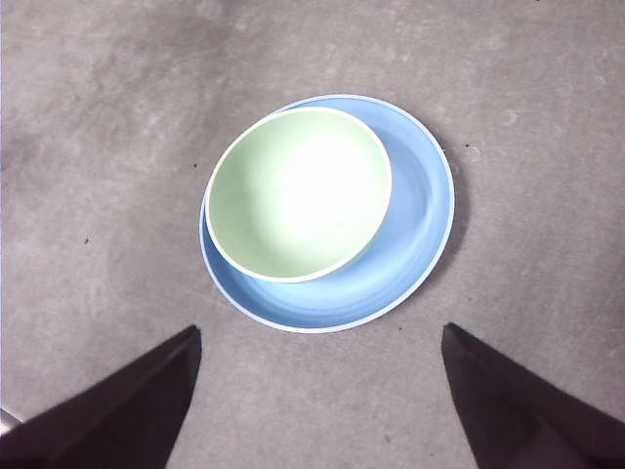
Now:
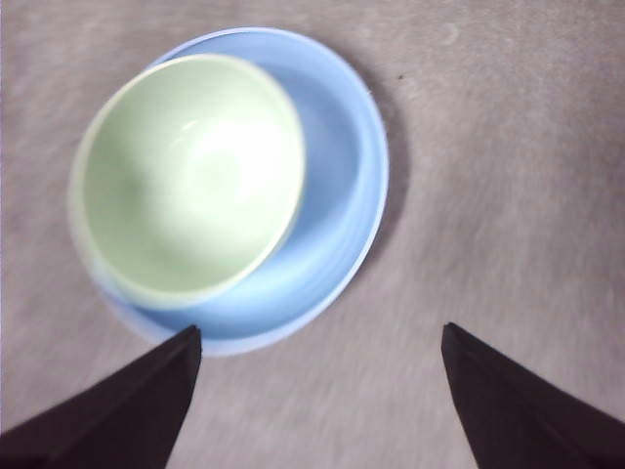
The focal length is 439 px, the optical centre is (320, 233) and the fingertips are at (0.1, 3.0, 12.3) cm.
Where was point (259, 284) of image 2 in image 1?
[329, 290]
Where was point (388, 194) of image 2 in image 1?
[451, 231]
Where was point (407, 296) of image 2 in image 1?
[459, 316]
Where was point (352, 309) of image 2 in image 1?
[411, 318]
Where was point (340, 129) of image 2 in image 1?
[414, 179]
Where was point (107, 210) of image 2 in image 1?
[224, 211]
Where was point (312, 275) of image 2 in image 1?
[378, 287]
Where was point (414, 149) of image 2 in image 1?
[474, 200]
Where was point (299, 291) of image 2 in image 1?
[366, 297]
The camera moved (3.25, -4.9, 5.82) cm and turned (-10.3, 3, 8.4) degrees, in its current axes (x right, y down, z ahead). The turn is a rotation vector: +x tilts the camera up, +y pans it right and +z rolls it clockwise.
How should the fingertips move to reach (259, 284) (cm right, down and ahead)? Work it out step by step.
Same point in image 1: (329, 290)
Lens distortion: small
Corrected for the turn = (329, 290) rotated by (10.3, -3, -8.4) degrees = (308, 211)
Shift in y = 211 - 284 = -73 px
Pixels from centre = 211 - 233 = -22 px
Depth = (focal length × move down - pixels from centre × move ahead) / shift = (439 × (-4.9) - (-22) × 5.82) / (-73) = (-2151.1 - (-128.04)) / (-73) = -2023.06 / (-73) = 27.7 cm
Right of the camera = (x - centre x) × depth / focal length = (259 - 320) × 27.7 / 439 = -3.8 cm
Down from the camera = (y - centre y) × depth / focal length = (284 - 233) × 27.7 / 439 = 3.2 cm
Offset = (right, down, depth) - fingertips = (-3.8, 3.2, 27.7) - (0.1, 3.0, 12.3) = (-3.9, 0.2, 15.4) cm
If I closed now, would that point be between the fingertips? no
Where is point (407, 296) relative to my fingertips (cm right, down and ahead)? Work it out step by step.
Same point in image 1: (459, 316)
Lens distortion: small
Corrected for the turn = (459, 316) rotated by (10.3, -3, -8.4) degrees = (437, 217)
Shift in y = 217 - 296 = -79 px
Pixels from centre = 217 - 233 = -16 px
Depth = (focal length × move down - pixels from centre × move ahead) / shift = (439 × (-4.9) - (-16) × 5.82) / (-79) = (-2151.1 - (-93.12)) / (-79) = -2057.98 / (-79) = 26.1 cm
Right of the camera = (x - centre x) × depth / focal length = (407 - 320) × 26.1 / 439 = 5.2 cm
Down from the camera = (y - centre y) × depth / focal length = (296 - 233) × 26.1 / 439 = 3.7 cm
Offset = (right, down, depth) - fingertips = (5.2, 3.7, 26.1) - (0.1, 3.0, 12.3) = (5.1, 0.7, 13.8) cm
If I closed now, would that point be between the fingertips? no
